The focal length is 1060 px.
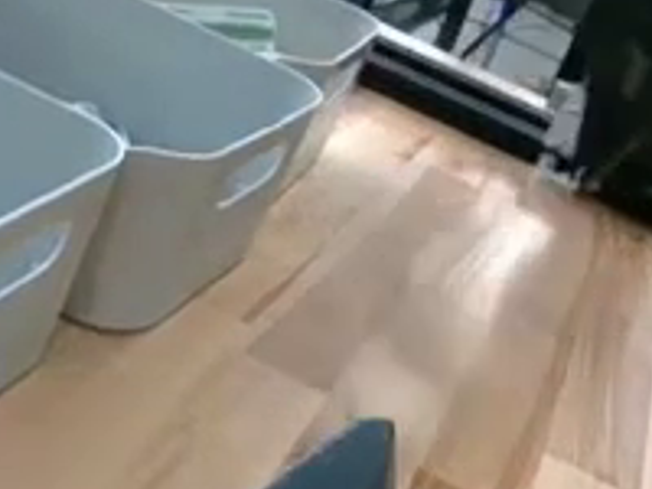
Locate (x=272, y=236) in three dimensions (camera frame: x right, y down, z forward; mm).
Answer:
(-25, -3, 526)

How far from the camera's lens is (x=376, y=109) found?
29.46 inches

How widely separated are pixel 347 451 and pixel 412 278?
0.441m

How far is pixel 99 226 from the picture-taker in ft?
1.246

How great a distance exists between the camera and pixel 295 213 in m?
0.558

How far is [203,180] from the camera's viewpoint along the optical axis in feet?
1.274

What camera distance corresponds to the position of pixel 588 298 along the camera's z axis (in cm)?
58.2

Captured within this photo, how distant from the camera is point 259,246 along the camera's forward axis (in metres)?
0.510

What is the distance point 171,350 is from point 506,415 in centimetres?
14.5

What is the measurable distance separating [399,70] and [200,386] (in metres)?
0.449

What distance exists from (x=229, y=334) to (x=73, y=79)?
0.560 feet

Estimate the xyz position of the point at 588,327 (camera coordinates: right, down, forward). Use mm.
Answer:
(141, 44, 551)

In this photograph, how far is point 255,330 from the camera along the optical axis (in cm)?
44.4

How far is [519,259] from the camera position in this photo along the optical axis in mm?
602

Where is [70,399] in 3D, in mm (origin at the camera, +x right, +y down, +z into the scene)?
(-85, 53, 366)

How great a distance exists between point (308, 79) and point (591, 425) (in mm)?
200

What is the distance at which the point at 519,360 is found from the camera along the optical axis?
49.3 cm

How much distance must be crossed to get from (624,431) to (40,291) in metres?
0.265
